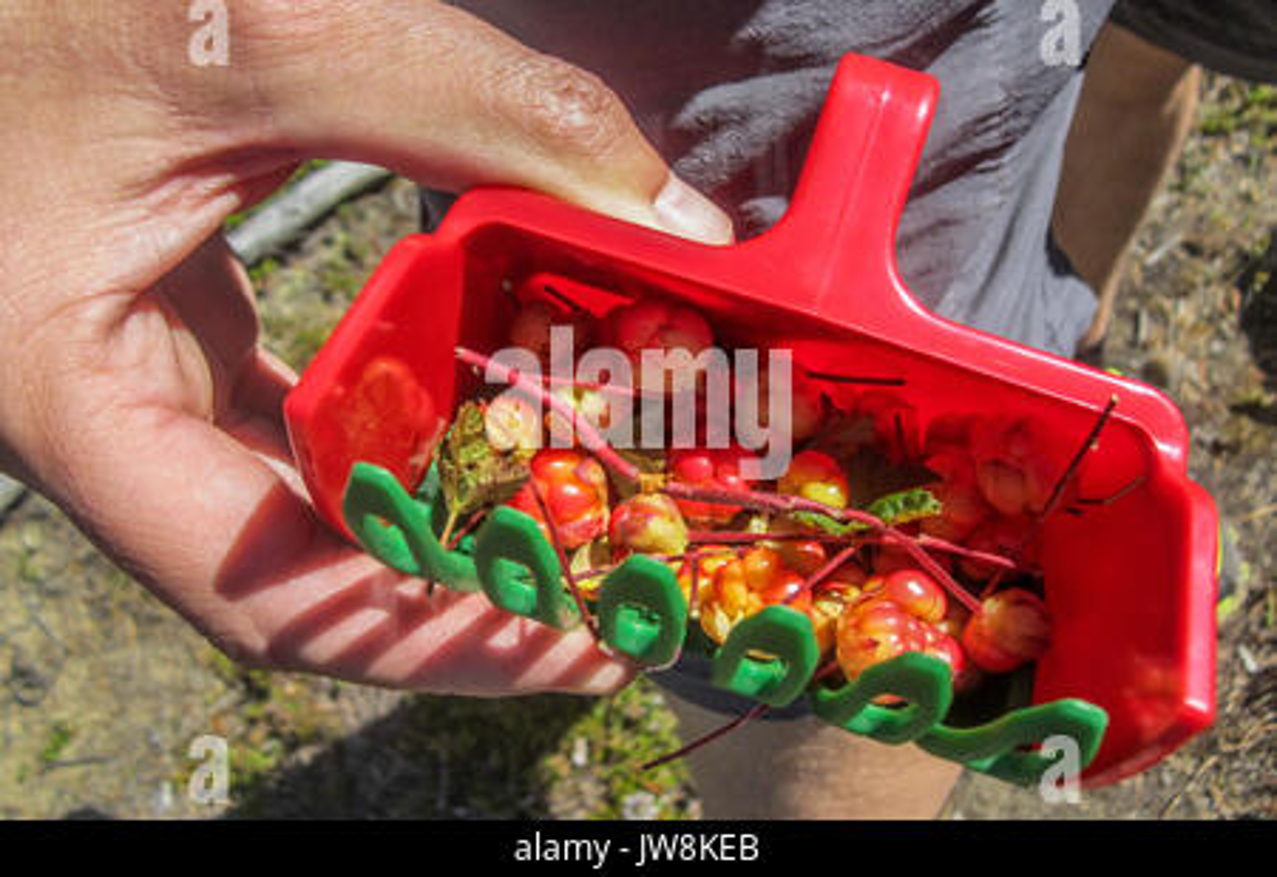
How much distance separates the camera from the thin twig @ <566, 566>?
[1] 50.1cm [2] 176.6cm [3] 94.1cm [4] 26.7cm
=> [4] 26.7cm
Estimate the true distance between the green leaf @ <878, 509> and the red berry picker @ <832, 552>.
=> 1.4cm
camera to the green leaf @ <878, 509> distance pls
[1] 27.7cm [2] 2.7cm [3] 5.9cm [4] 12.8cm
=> [1] 27.7cm
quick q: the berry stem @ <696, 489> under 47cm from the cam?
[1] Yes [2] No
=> [1] Yes
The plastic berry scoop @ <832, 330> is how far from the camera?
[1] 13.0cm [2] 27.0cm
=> [2] 27.0cm
